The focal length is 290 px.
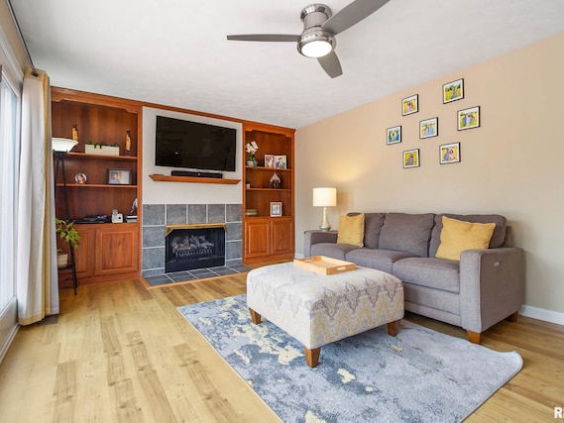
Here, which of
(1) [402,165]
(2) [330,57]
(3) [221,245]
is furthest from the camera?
(3) [221,245]

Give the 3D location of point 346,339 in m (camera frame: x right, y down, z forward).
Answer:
(0.49, 0.96, 2.18)

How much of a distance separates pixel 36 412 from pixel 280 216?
4.26 metres

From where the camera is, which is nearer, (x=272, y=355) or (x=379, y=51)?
(x=272, y=355)

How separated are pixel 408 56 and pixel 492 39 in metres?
0.67

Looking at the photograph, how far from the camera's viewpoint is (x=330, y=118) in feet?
15.7

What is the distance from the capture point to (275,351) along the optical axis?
2010 mm

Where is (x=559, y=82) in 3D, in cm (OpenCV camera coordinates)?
(237, -110, 246)

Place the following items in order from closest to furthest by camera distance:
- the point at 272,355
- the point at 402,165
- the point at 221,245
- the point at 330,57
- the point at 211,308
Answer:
the point at 272,355, the point at 330,57, the point at 211,308, the point at 402,165, the point at 221,245

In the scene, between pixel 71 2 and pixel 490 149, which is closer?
pixel 71 2

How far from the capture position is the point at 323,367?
1803 mm

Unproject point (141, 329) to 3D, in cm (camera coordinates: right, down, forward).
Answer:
(-115, 97, 239)

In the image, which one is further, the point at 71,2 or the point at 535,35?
the point at 535,35

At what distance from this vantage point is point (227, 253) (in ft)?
15.6

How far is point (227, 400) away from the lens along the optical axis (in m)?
1.52

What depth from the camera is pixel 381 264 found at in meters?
2.84

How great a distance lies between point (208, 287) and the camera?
3567mm

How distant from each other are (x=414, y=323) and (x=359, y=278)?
0.88m

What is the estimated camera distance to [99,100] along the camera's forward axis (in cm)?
384

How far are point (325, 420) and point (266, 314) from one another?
910 millimetres

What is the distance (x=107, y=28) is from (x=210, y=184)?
2.52m

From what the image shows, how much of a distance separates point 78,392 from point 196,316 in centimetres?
111

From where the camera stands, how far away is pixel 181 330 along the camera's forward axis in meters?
2.36
